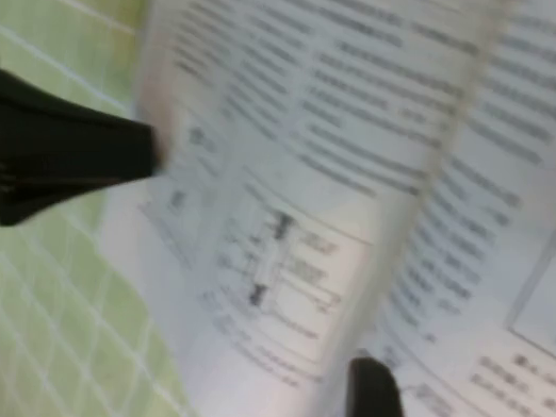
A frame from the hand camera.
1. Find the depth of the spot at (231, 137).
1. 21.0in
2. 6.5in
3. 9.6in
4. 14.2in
3
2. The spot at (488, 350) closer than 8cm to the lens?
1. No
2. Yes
1
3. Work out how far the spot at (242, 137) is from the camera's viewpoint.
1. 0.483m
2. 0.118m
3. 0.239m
3
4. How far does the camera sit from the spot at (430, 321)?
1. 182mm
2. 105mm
1
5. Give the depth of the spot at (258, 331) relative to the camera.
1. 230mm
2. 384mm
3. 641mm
1
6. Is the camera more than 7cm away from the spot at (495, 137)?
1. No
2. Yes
2
